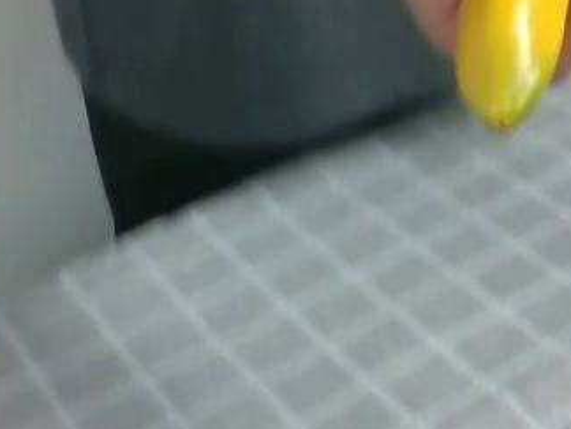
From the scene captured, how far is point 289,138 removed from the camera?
76.4 centimetres

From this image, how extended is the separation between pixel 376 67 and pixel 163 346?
26.7 cm

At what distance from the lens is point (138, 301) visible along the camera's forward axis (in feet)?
2.15

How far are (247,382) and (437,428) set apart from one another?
109mm

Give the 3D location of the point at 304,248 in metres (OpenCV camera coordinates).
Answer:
(0.012, 0.022, 0.687)

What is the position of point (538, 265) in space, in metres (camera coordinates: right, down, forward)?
(0.154, 0.031, 0.657)

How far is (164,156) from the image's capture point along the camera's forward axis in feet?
2.56

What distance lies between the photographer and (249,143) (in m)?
0.76

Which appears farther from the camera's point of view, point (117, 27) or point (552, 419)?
point (117, 27)

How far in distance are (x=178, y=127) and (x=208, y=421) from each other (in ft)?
0.85

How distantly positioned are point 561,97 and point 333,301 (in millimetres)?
284

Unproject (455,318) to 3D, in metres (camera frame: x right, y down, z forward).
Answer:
(0.099, 0.061, 0.621)

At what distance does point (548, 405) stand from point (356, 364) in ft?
0.34

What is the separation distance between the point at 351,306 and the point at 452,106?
24.2cm

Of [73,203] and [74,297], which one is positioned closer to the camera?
[74,297]

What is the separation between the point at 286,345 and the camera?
2.010 feet

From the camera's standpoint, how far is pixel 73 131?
0.83 m

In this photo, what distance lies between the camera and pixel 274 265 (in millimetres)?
674

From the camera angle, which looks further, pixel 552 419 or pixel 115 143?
pixel 115 143

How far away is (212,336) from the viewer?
2.050 feet

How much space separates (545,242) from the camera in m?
0.67
